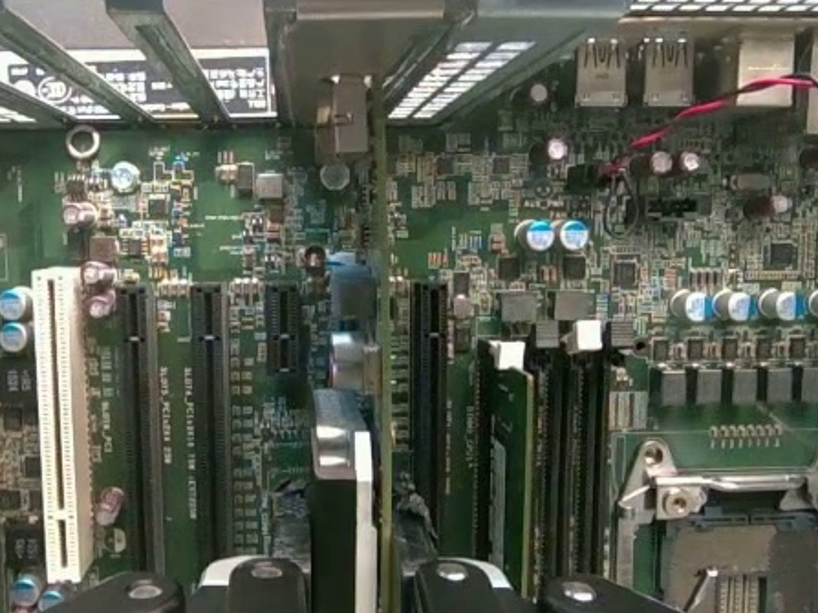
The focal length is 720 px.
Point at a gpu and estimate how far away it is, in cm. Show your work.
Location: (343, 531)
Edges: (311, 551), (377, 549)
Span in pixels = sqrt((377 - 311)^2 + (551 - 549)^2) = 66 px
True span: about 1.3 cm
Distance from the camera = focal length * true span / span in pixels = 720 * 1.3 / 66 = 14.2 cm
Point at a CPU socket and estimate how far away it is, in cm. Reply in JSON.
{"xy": [732, 524], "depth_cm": 21.0}
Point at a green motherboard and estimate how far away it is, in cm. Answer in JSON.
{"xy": [604, 304], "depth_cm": 20.6}
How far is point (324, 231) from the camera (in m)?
0.203
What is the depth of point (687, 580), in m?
0.212
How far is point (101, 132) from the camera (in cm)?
19.9
